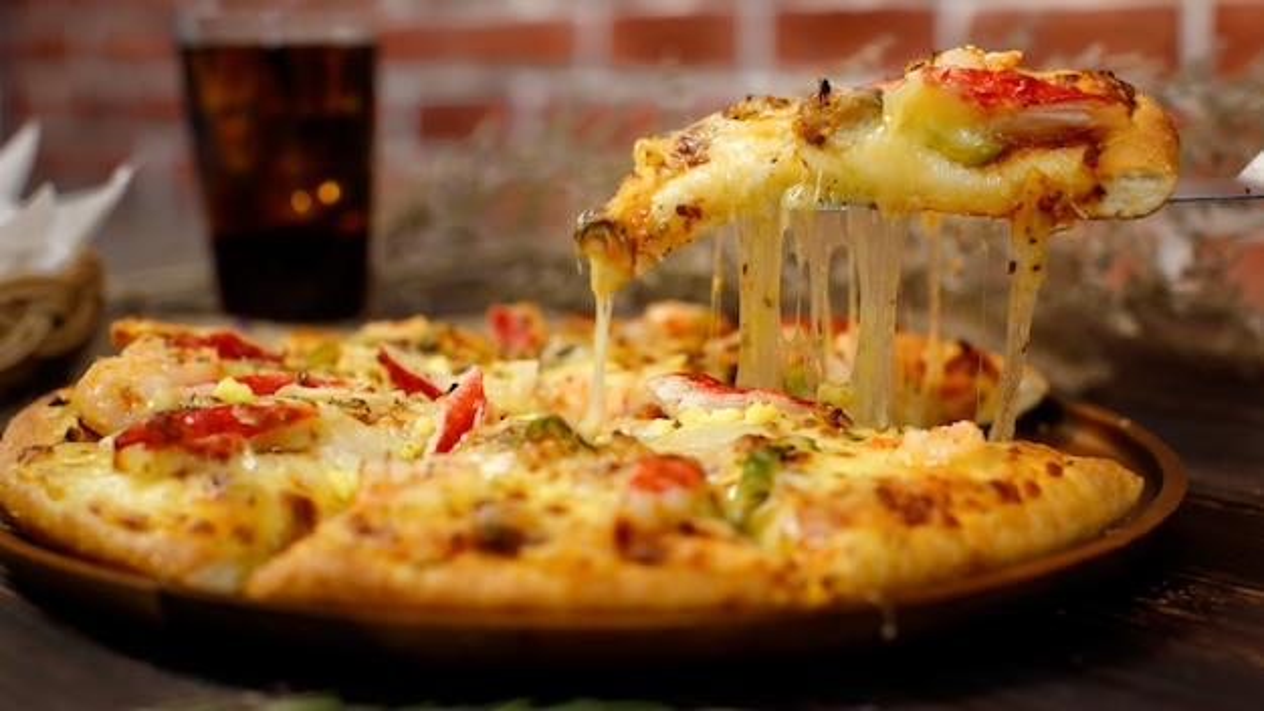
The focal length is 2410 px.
(1) Please estimate the real-world length of the cheese drip at (1020, 306), taking its longest visible dimension.
Solution: 6.1 cm
(2) Which of the dark beverage and the pizza slice at (887, 176) is the physically bigger object?
Solution: the pizza slice
(3) How far do you reckon the pizza slice at (887, 176) is from the dark beverage at (285, 172)?
Solution: 33.9 cm
(4) how wide would u say the pizza slice at (887, 176) is
Solution: 8.6 cm
